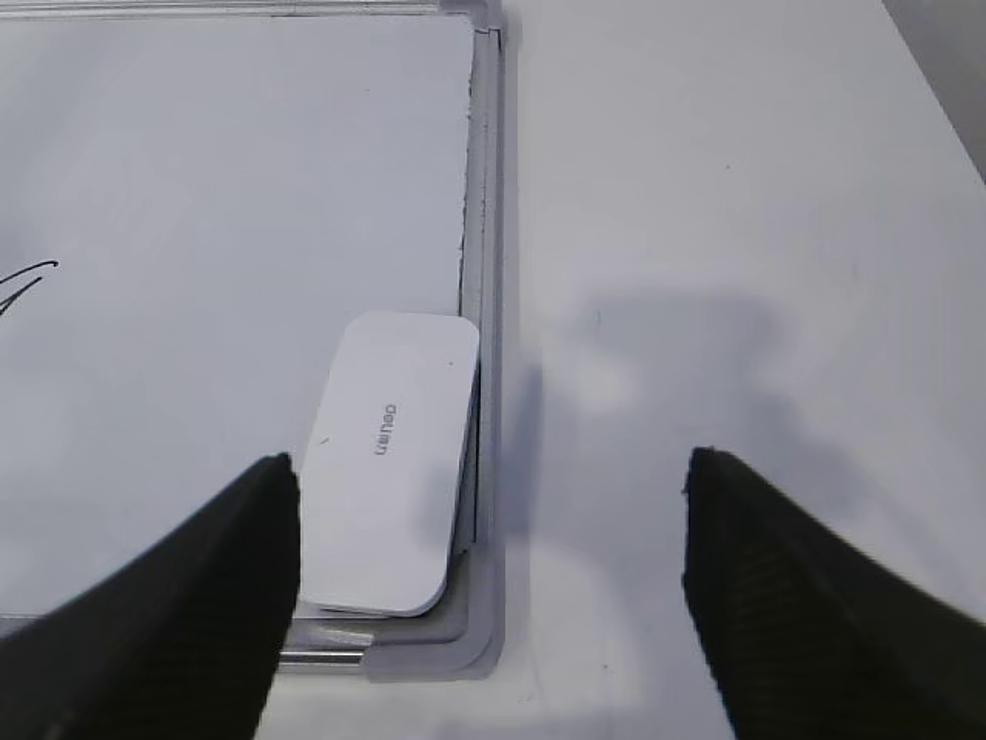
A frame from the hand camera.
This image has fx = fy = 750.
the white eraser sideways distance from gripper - left: 3.9 cm
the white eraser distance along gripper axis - 14.8 cm
